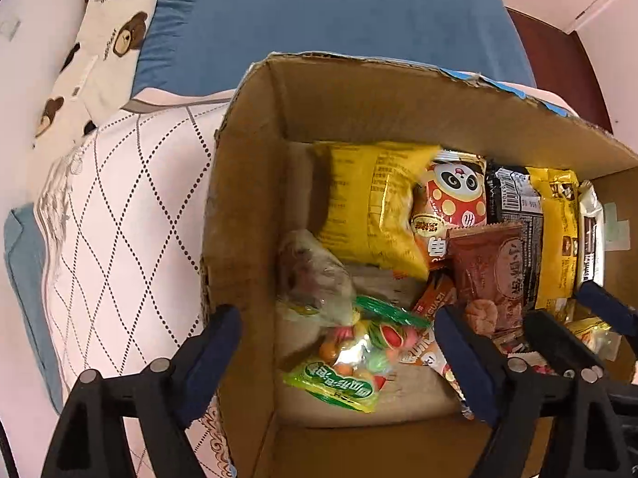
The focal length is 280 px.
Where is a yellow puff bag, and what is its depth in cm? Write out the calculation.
Location: (366, 227)
Endpoints: (366, 263), (378, 143)
Apparent size = √((378 − 366)² + (263 − 143)²) = 121 px
Real size ≈ 7.5 cm
Depth = focal length × real size / apparent size = 280 × 7.5 / 121 = 17.4 cm
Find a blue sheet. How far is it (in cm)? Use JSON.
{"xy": [407, 13], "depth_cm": 53.3}
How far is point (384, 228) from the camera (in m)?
0.162
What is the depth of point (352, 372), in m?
0.167
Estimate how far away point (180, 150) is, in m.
0.196
